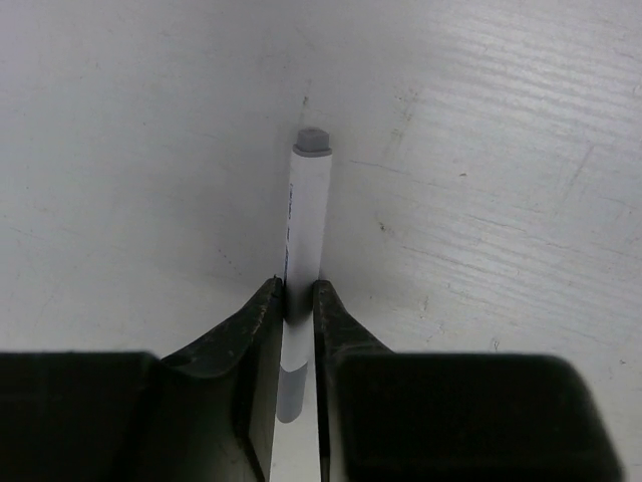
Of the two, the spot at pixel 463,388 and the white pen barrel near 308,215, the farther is the white pen barrel near 308,215.
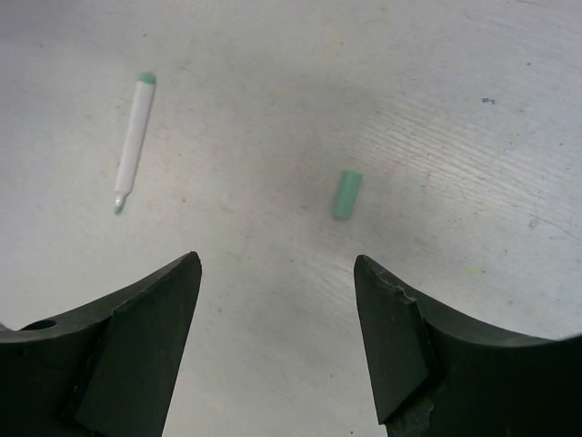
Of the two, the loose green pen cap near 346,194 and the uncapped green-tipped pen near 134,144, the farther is the uncapped green-tipped pen.
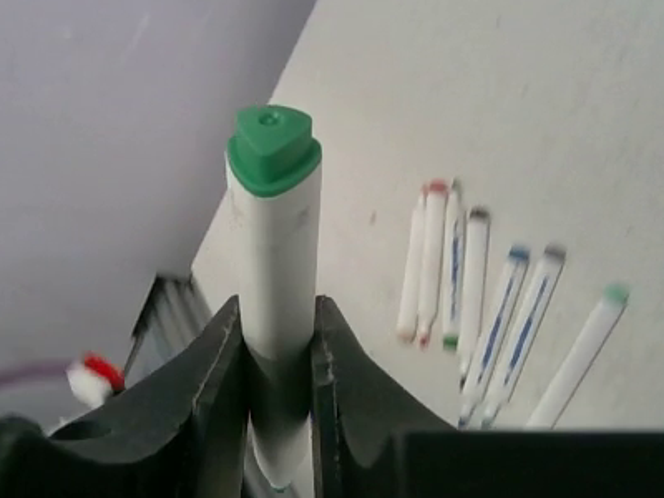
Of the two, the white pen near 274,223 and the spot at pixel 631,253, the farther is the spot at pixel 631,253.
